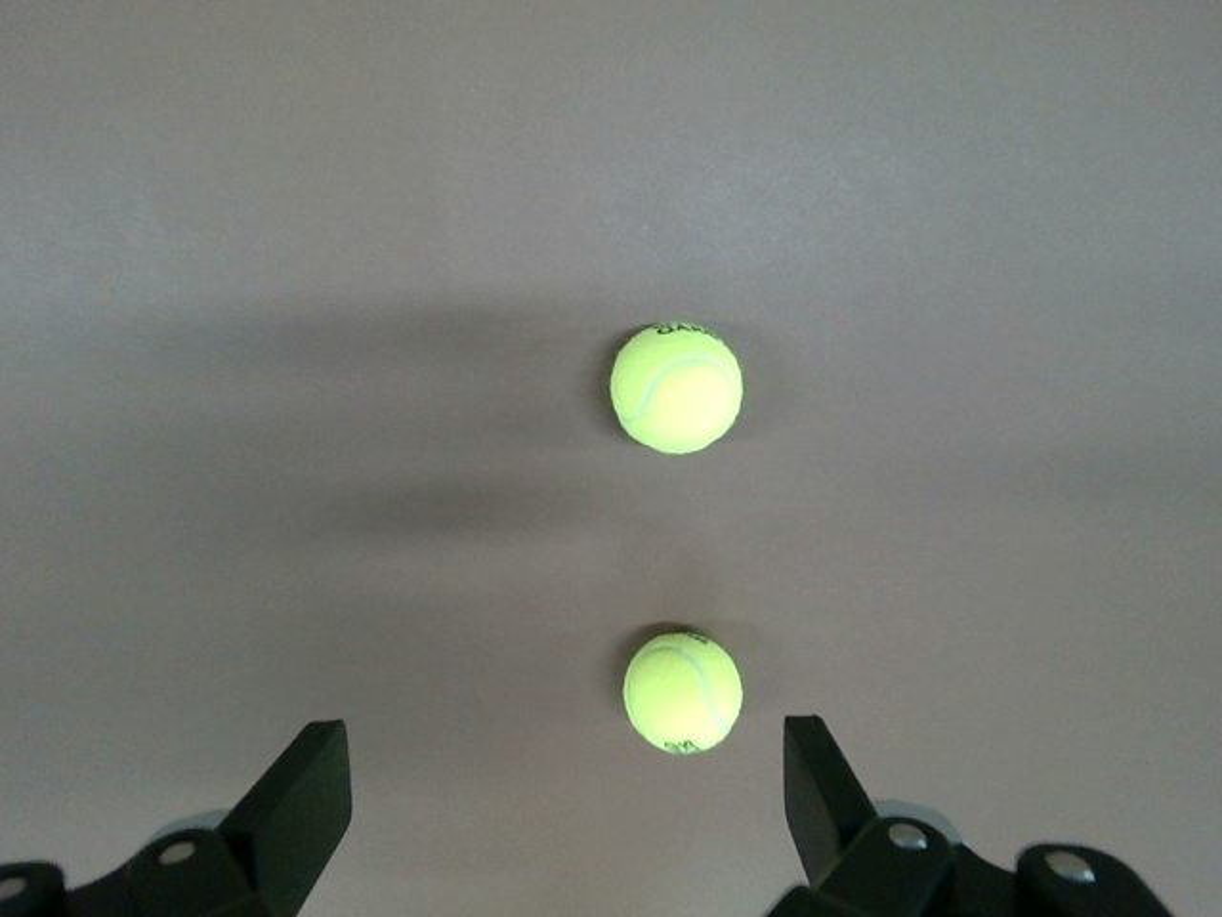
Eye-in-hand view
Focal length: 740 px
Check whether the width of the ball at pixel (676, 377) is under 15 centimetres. Yes.
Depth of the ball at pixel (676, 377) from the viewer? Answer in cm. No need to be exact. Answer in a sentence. The distance from the camera to the ball at pixel (676, 377) is 36 centimetres.
